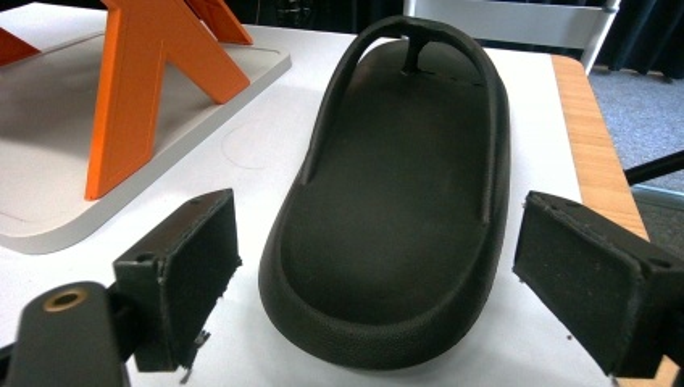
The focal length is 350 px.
> Edge to edge, how wide is the slipper near <381, 258>? Use mm.
Approx. 92 mm
> Depth to the slipper near <381, 258>, please. Use mm.
Approx. 135 mm
